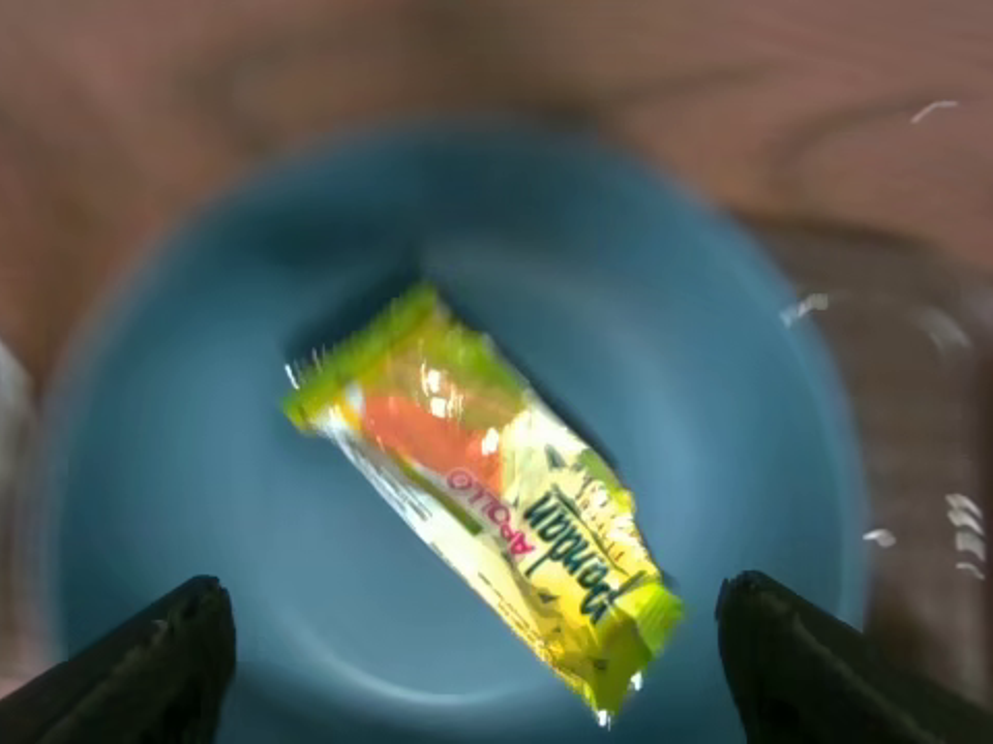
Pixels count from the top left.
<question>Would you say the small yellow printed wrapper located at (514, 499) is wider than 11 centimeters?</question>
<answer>No</answer>
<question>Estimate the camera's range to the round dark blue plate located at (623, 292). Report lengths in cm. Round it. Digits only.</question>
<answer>20</answer>
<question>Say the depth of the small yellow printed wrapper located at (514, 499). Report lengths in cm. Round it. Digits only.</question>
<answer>19</answer>
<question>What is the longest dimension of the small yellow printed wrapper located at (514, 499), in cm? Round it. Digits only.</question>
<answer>13</answer>
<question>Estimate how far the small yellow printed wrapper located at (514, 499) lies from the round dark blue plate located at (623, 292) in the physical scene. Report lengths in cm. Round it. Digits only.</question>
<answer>7</answer>
